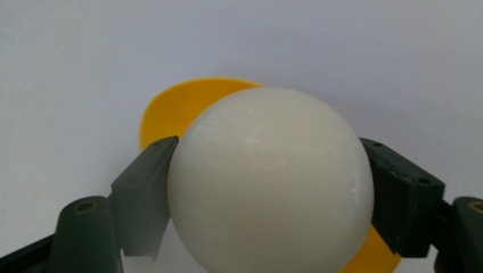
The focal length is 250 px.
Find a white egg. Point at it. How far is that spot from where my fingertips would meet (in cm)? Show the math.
Where the fingertips would meet: at (260, 150), depth ≈ 11.2 cm
White egg: at (270, 189), depth ≈ 7.0 cm
Ahead = object depth - fingertip depth = 7.0 - 11.2 = -4.2 cm
Right of the fingertips ≈ 0.0 cm
Down from the fingertips ≈ 0.9 cm
Straight-line distance = √(ahead² + right² + down²) = √((-4.2)² + 0.0² + 0.9²) = 4.3 cm
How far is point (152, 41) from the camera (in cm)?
20.9
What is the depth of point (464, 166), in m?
0.15
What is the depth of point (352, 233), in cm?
7.2
